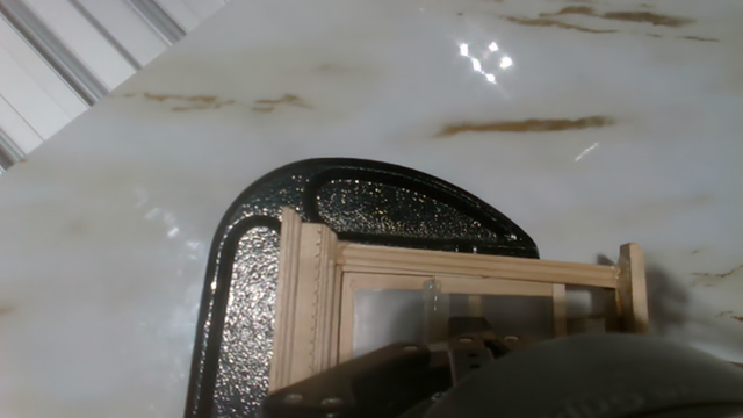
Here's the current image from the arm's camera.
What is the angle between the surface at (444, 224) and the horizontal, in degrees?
around 4°
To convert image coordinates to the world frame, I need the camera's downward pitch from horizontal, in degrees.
around 77°
